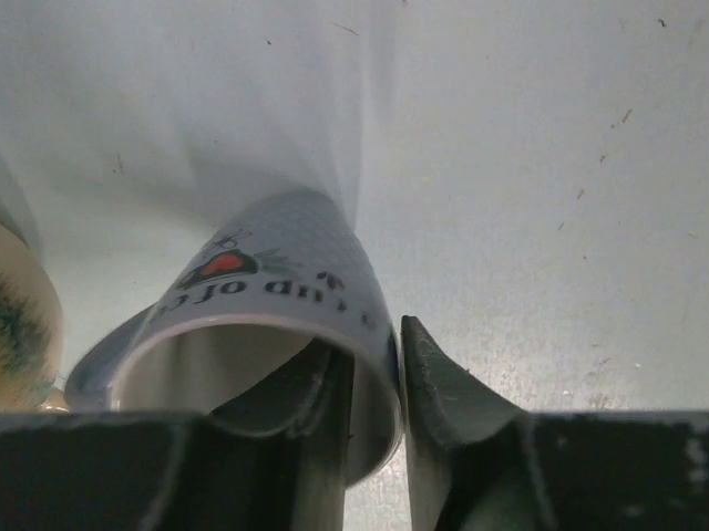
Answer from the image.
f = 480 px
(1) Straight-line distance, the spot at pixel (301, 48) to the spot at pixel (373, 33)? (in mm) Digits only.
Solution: 23
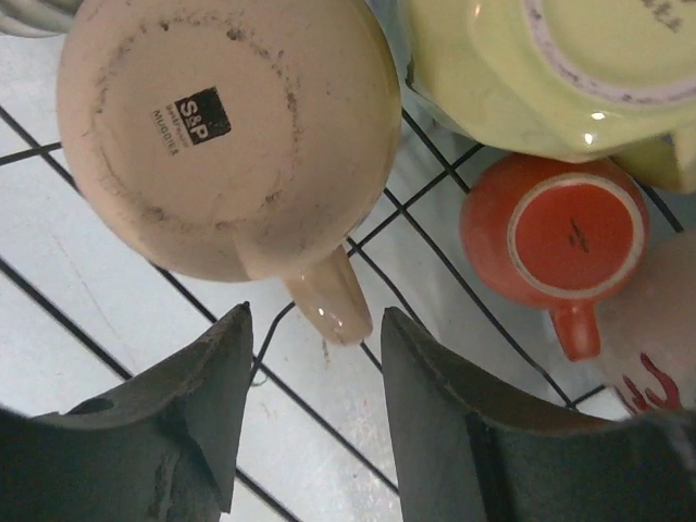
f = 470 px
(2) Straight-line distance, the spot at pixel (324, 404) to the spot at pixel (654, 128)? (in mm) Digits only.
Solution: 223
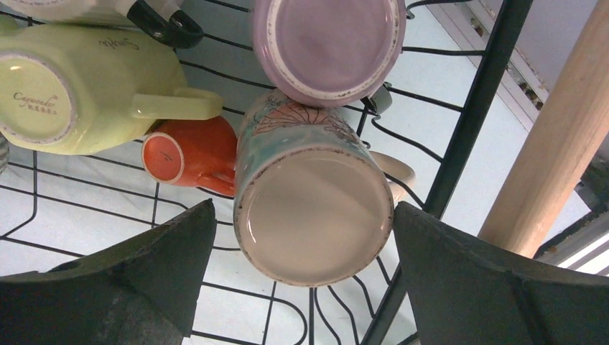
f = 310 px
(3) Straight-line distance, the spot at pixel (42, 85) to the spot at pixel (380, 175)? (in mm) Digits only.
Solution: 177
